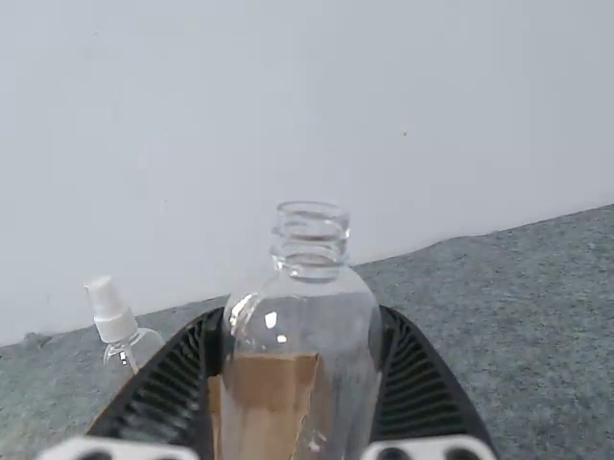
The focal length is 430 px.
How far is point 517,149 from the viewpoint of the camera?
44.0 cm

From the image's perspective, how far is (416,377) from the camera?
0.10 meters

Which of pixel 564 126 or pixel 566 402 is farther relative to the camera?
pixel 564 126

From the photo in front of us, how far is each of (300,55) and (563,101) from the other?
0.26 metres

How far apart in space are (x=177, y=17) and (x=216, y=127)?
99mm

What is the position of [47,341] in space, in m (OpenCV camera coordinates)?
(-0.335, 0.139, 0.542)

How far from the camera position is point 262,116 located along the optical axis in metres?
0.42

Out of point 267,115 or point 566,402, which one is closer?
point 566,402

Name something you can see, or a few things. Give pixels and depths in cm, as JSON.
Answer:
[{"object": "plain white wall", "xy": [307, 95], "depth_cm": 41.0}]

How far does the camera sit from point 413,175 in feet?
1.48

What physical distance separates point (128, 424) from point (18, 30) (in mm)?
424

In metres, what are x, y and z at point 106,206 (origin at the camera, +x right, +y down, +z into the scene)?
(-0.222, -0.026, 0.460)

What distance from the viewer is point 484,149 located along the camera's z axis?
1.436ft

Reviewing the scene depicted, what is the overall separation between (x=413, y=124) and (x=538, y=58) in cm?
12.6

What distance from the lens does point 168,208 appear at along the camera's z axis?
0.46 m

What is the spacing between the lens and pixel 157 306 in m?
0.53

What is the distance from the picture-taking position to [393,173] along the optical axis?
0.45m
